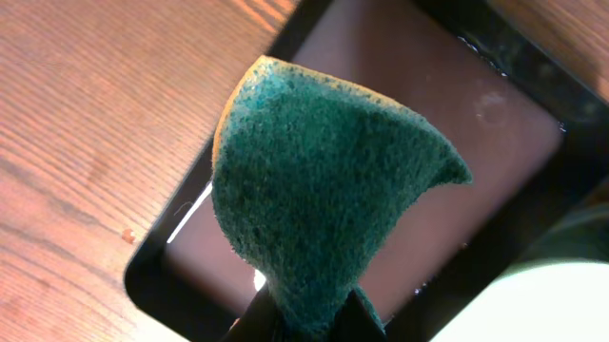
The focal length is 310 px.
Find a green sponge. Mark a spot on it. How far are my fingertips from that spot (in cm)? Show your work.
Where the fingertips would meet: at (303, 280), depth ~ 9.5 cm
Green sponge: at (324, 190), depth ~ 6.5 cm
Forward = object depth - fingertip depth = 6.5 - 9.5 = -3.0 cm
Right of the fingertips ~ 0.5 cm
Down from the fingertips ~ -3.0 cm
Distance = sqrt(forward**2 + right**2 + down**2) = sqrt((-3.0)**2 + 0.5**2 + (-3.0)**2) = 4.3 cm
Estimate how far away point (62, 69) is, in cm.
21.3
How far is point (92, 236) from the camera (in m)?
0.242
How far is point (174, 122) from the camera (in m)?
0.216
